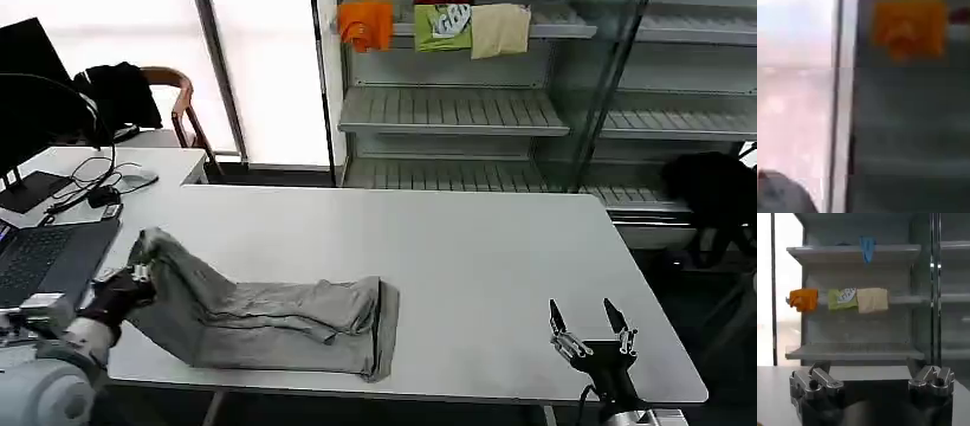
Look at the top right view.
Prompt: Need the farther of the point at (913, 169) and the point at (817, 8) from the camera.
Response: The point at (817, 8).

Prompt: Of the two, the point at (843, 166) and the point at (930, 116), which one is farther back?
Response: The point at (930, 116).

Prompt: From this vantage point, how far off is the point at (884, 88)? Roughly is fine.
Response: 5 ft.

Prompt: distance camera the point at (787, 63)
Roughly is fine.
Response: 6 ft.

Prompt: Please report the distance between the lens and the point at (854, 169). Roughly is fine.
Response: 4 ft.

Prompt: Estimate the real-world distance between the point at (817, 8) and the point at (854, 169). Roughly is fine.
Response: 3 ft.

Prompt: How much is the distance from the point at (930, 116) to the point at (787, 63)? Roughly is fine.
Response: 2 ft.

